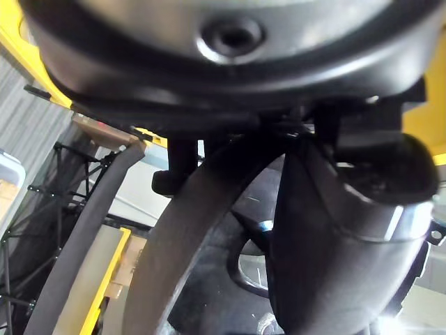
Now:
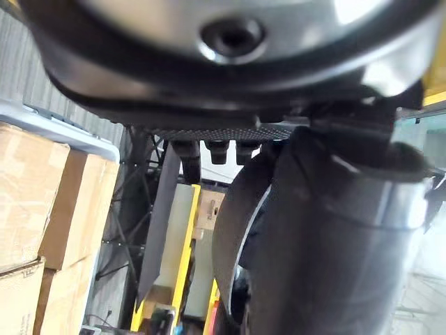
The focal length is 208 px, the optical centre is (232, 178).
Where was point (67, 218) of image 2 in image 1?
out of view
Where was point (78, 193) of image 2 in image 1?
out of view
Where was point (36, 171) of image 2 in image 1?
out of view
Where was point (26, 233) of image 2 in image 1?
out of view
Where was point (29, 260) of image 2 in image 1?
out of view
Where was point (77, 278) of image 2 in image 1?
out of view
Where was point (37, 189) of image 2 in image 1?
out of view
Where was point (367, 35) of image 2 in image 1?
on the gripper
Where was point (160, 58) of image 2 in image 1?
on the gripper
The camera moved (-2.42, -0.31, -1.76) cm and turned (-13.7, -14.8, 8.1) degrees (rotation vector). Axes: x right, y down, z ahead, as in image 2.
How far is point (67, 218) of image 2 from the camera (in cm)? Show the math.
In image 1: out of view, so can't triangulate
Depth: about 39.5 cm
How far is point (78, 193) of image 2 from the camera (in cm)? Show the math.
In image 1: out of view, so can't triangulate
Depth: about 40.5 cm
